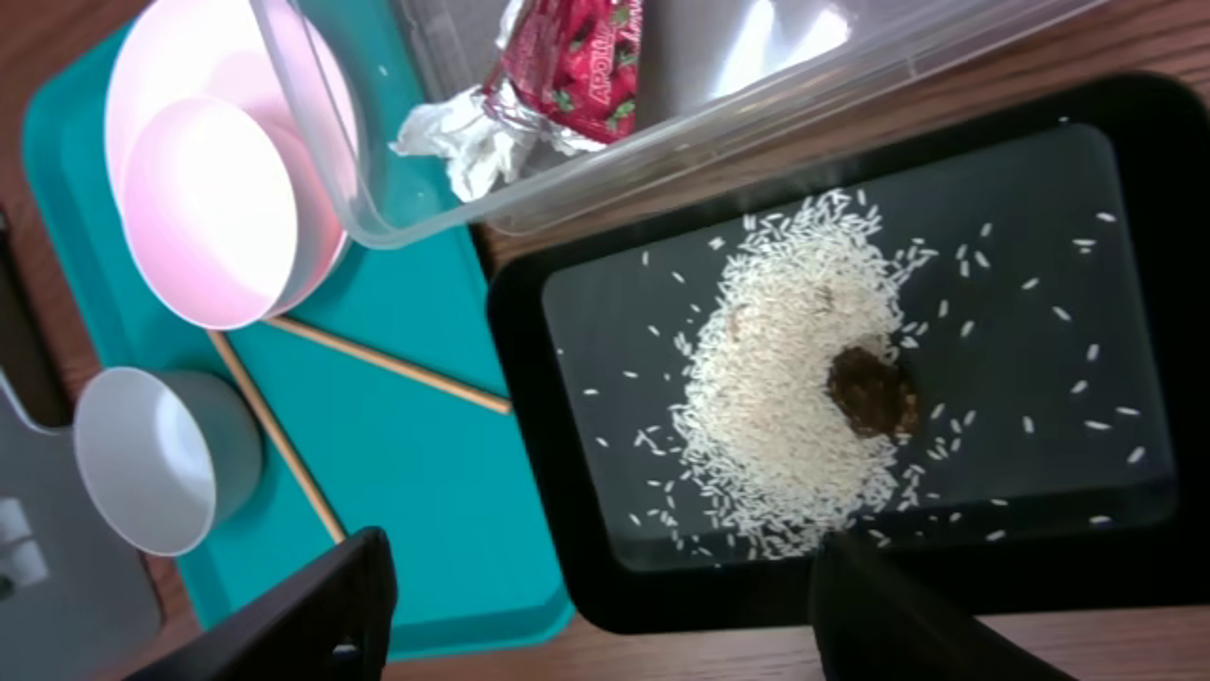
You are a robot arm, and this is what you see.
> Tell me the distance between the camera and the white bowl at (165, 426). In centimetres, please. No need to be exact. Format: JSON
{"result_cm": 42}
> Before I do anything, I need to know how wide the white bowl at (165, 426) is. In centimetres, please. No need to be exact. Format: JSON
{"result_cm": 11}
> What distance is the red wrapper from the camera at in centimetres? No need to be exact. Format: JSON
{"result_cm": 24}
> Measure the straight-line distance from the black tray at (1127, 122) to the red wrapper at (570, 63). In centimetres, please. No need to be exact. Format: JSON
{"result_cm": 21}
